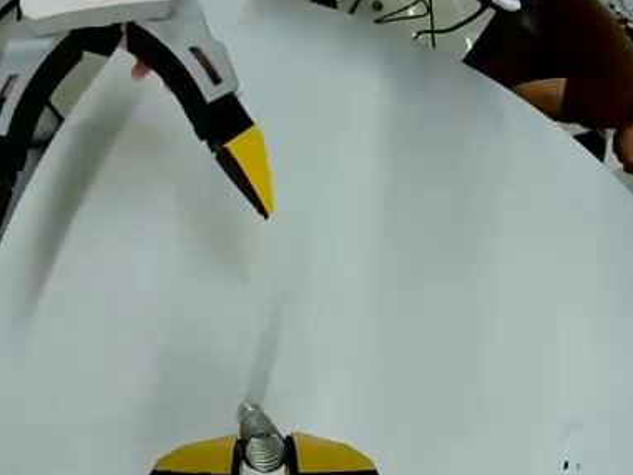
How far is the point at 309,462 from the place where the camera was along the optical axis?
8.3cm

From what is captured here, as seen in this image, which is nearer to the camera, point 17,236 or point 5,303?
point 5,303

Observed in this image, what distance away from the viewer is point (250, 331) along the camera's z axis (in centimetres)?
22.3

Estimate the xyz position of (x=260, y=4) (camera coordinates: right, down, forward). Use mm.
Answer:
(-55, -301, 375)

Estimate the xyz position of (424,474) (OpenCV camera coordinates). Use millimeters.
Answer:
(92, 174, 216)

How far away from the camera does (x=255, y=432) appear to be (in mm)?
110

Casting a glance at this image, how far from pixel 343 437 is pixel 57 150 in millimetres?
321

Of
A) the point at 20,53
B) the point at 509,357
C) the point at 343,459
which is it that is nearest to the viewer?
the point at 343,459

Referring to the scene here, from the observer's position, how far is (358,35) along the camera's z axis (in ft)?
1.28

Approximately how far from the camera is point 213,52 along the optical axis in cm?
16.1

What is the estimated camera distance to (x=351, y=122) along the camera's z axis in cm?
32.0

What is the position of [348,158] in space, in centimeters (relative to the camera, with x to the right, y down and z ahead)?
(2.9, -6.9, 30.1)

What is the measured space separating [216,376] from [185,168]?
0.515 ft

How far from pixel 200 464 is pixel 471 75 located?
53.1 centimetres

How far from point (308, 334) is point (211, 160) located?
0.498 ft

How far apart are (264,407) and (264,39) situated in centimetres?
35.9

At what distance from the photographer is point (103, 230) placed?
0.22 metres

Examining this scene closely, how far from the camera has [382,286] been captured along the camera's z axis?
26.3 centimetres

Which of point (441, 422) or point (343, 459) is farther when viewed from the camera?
point (441, 422)

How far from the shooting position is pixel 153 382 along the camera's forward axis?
19.1 cm

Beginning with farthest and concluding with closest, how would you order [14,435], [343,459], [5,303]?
[5,303]
[14,435]
[343,459]

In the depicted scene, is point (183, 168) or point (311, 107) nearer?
point (183, 168)

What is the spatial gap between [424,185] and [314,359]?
0.19 m
